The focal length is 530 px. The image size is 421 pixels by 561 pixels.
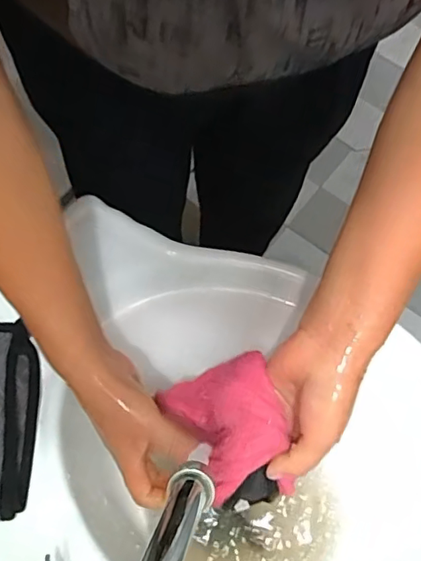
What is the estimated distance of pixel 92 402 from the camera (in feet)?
1.287

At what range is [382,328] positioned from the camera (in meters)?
0.361

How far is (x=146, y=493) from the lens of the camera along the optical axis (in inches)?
16.36

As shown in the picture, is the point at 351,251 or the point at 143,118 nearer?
the point at 351,251

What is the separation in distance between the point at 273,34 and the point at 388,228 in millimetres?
138

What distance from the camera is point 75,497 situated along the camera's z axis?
0.419 m

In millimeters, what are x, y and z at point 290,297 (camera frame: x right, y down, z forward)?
(75, 21, 513)

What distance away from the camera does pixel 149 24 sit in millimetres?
302

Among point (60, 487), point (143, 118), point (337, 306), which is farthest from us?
point (143, 118)

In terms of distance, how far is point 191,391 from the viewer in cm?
46.5

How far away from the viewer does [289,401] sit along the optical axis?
16.30 inches

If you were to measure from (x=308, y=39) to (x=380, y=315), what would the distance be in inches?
6.68

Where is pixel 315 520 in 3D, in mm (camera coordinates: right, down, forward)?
(106, 244, 503)

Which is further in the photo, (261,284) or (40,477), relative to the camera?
(261,284)

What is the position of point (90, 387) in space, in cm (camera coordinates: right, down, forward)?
(-9.2, 8.4, 39.0)

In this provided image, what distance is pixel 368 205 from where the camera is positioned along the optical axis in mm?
380

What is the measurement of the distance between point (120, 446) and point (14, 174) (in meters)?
0.212

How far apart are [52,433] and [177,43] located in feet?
1.017

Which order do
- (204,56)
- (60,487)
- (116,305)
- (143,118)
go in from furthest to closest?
(143,118) → (116,305) → (60,487) → (204,56)

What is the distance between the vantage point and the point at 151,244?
1.710 feet

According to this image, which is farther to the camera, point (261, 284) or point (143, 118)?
point (143, 118)

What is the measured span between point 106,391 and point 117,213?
0.200 m
